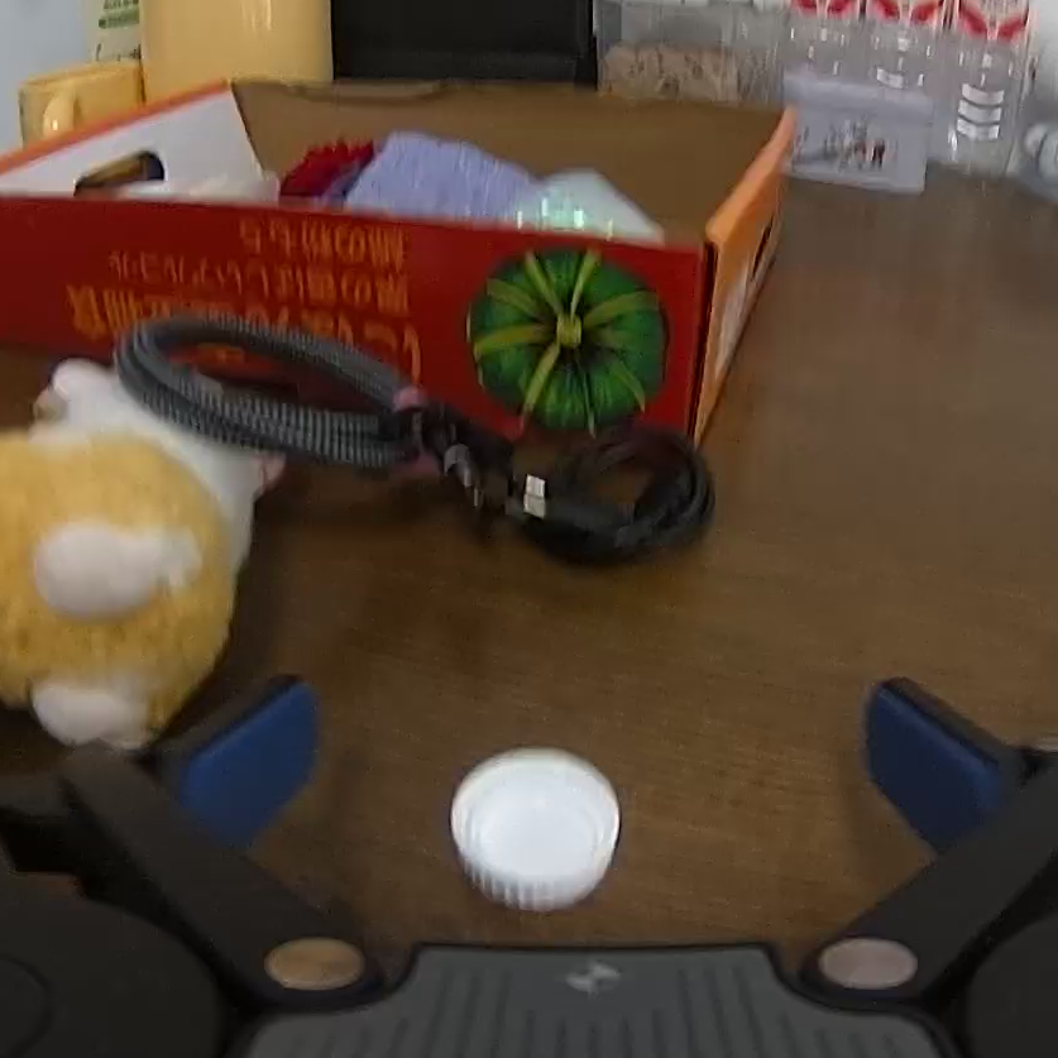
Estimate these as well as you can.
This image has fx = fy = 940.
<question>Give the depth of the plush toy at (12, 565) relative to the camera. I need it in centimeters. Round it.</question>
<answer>about 15 cm</answer>
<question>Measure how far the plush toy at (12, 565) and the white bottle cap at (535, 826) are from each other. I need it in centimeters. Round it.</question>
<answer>about 11 cm</answer>
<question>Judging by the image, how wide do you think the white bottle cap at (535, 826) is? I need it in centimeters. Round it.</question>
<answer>about 3 cm</answer>
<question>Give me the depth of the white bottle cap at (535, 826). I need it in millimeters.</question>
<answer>about 162 mm</answer>
